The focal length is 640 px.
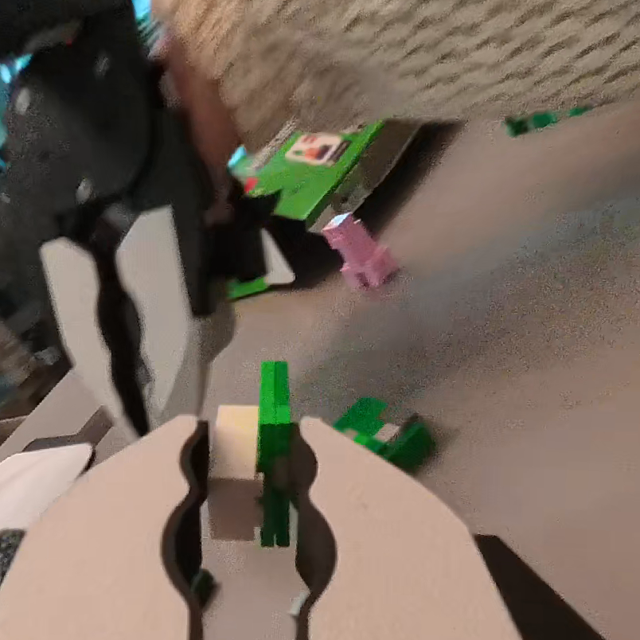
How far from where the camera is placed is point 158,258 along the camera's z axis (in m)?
0.247

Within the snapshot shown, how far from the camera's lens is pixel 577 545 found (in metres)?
0.171

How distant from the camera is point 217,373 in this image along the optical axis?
0.404 meters

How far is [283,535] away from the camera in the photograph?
0.437 ft

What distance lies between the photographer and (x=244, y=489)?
0.404 ft

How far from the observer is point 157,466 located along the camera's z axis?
103mm
